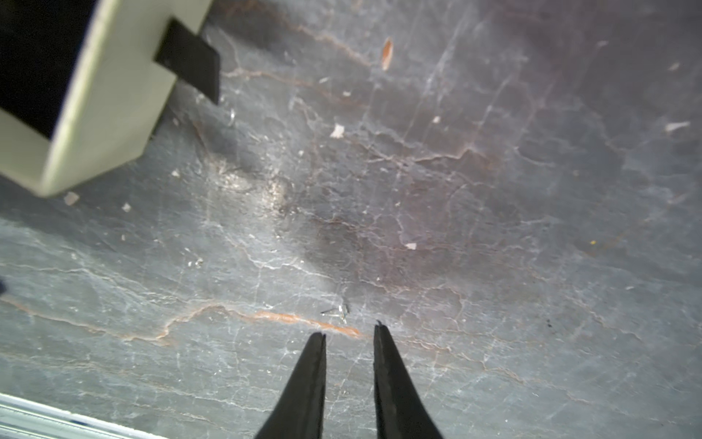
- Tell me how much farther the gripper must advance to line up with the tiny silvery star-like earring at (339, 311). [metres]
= 0.024
